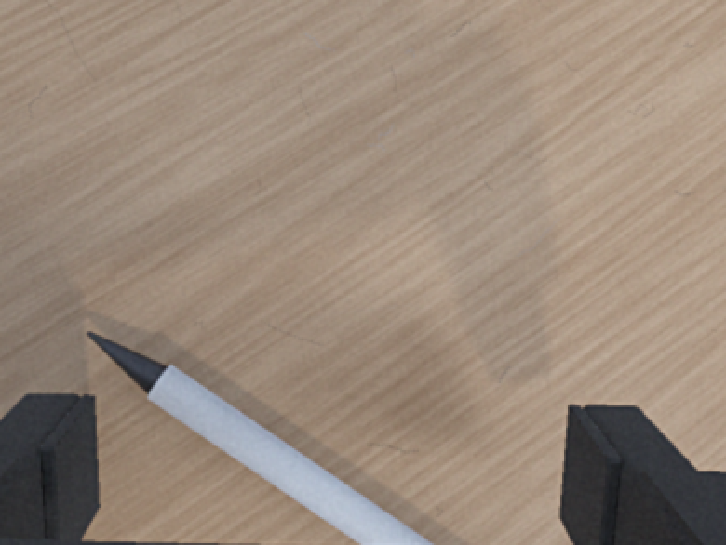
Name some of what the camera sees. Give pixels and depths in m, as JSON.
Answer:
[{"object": "pen", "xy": [261, 451], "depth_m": 0.165}]

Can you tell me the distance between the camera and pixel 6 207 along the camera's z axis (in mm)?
172

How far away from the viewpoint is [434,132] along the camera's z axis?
193 millimetres

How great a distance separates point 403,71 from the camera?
194 millimetres

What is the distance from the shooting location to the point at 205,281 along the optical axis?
17.7 cm

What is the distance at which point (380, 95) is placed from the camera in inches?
7.57

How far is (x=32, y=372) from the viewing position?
0.549ft

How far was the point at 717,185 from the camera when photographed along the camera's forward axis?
0.204 metres
